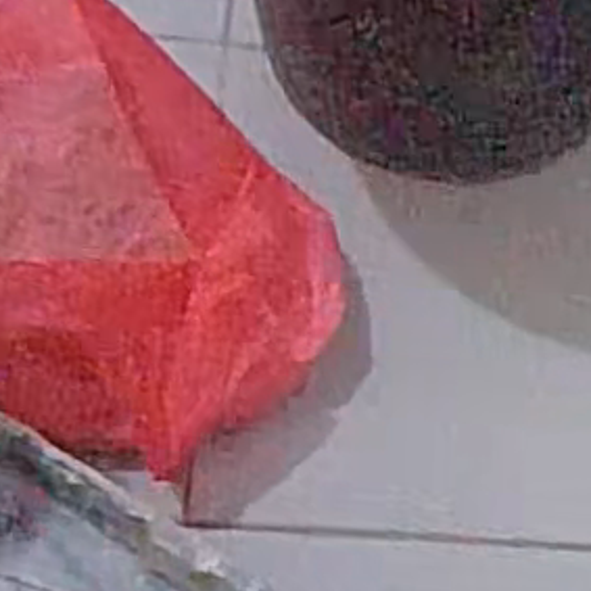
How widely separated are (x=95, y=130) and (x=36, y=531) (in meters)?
0.18

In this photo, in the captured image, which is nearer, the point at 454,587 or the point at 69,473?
the point at 69,473

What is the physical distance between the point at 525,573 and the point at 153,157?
280mm

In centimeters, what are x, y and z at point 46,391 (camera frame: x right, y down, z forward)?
(-11.7, 4.6, 61.7)

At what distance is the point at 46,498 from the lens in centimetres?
59.8

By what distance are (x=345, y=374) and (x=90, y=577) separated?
0.17 meters

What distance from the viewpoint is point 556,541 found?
65.7 cm

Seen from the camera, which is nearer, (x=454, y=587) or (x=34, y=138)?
(x=34, y=138)

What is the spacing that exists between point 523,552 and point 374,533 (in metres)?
0.08

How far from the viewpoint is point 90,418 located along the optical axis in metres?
0.62

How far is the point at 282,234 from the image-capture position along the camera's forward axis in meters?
0.65

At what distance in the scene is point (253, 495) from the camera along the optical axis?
0.67m

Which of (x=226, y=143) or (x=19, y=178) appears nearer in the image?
(x=19, y=178)

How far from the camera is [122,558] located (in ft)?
1.92

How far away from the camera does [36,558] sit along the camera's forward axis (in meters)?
0.59

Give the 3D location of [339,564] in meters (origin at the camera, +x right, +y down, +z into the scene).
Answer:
(0.023, 0.139, 0.663)

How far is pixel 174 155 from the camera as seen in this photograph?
61.2 centimetres

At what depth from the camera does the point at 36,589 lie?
0.59 meters

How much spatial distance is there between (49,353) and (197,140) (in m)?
0.12

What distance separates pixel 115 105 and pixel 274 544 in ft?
0.77

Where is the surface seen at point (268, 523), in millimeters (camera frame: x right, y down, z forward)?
(-14, 117, 664)
